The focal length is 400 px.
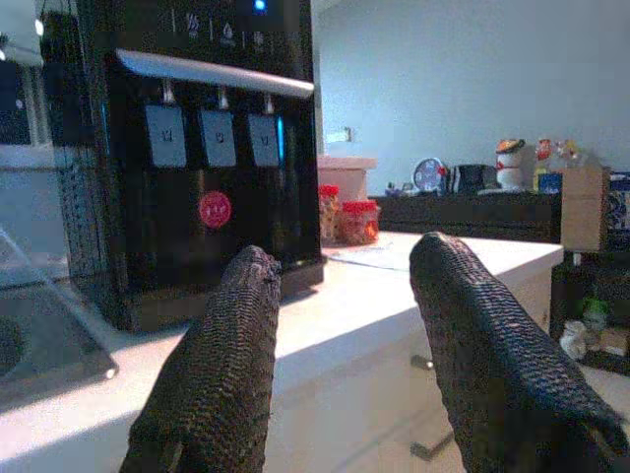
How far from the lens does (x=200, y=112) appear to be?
1.540ft

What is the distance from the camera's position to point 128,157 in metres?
0.418

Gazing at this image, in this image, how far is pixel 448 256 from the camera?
87 mm

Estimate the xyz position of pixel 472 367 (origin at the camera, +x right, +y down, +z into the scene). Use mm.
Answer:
(26, 22, 68)

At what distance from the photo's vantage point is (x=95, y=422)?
252 mm

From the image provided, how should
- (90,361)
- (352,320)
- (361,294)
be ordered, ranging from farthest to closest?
1. (361,294)
2. (352,320)
3. (90,361)

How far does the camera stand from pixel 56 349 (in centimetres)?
37.5

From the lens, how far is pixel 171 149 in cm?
45.0

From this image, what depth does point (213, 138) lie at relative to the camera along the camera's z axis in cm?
48.1

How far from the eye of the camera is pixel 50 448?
0.772ft

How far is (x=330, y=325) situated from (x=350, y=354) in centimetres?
3.5

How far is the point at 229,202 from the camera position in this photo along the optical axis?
507mm

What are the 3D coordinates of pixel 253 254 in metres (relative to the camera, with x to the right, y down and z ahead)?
(-0.015, 0.004, 0.094)

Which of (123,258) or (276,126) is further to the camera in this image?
(276,126)

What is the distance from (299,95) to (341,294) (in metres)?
0.263

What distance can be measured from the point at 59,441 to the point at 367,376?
28.6 cm

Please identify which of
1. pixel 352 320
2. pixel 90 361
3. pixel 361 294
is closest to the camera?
pixel 90 361

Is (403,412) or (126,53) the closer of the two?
(126,53)

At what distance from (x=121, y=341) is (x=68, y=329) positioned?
0.088 metres

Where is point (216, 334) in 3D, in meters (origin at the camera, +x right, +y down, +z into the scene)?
(-0.017, 0.017, 0.067)

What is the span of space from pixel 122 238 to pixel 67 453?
0.687 feet

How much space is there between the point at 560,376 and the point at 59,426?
0.294 m

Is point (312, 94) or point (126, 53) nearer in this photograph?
point (126, 53)
